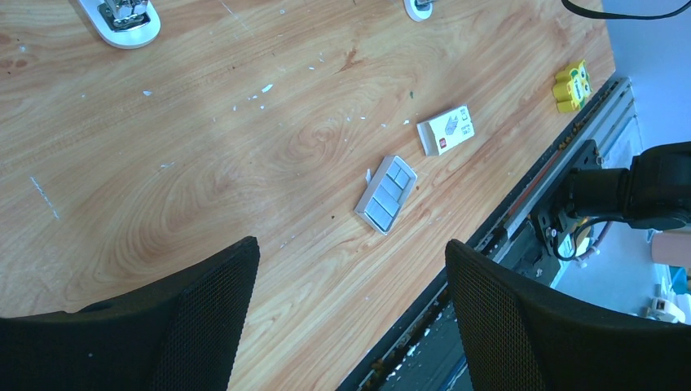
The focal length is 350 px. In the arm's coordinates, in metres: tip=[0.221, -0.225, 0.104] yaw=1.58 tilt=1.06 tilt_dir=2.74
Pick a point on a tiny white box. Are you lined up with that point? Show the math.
Tiny white box: pixel (445, 130)
Going straight down, the gripper lands at: (264, 231)
Gap right in the picture: about 0.154 m
Gap up in the picture: about 0.088 m
Picture right, in the arm's axes = (cos(yaw), sin(yaw)) = (cos(1.58), sin(1.58)) = (-0.009, 1.000)
Picture up, in the arm's axes = (-sin(yaw), cos(yaw)) = (-1.000, -0.009)
Move = gap right * picture right + gap up * picture up = 0.154 * (-0.009, 1.000) + 0.088 * (-1.000, -0.009) = (-0.089, 0.153) m
Goal = tip + move = (0.221, -0.225) + (-0.089, 0.153) = (0.132, -0.072) m
Distance to move = sqrt((-0.089)^2 + 0.153^2) = 0.177 m
Lined up (within 0.02 m)? 0.177 >= 0.02, so no
